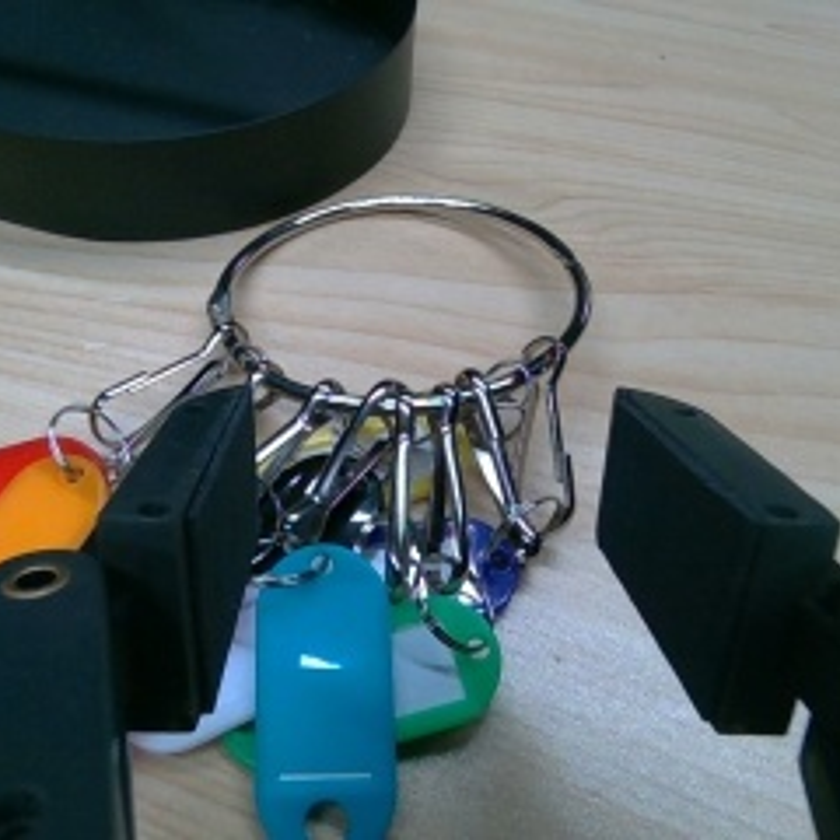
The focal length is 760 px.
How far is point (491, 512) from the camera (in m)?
0.147
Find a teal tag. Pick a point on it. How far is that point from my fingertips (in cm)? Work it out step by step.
Where the fingertips would meet: at (429, 464), depth ~ 11.2 cm
Teal tag: at (327, 684), depth ~ 11.7 cm
Forward = object depth - fingertip depth = 11.7 - 11.2 = 0.5 cm
Right of the fingertips ~ -1.5 cm
Down from the fingertips ~ 3.4 cm
Straight-line distance = sqrt(forward**2 + right**2 + down**2) = sqrt(0.5**2 + (-1.5)**2 + 3.4**2) = 3.7 cm
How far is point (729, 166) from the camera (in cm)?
22.5
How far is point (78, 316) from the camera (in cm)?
18.3
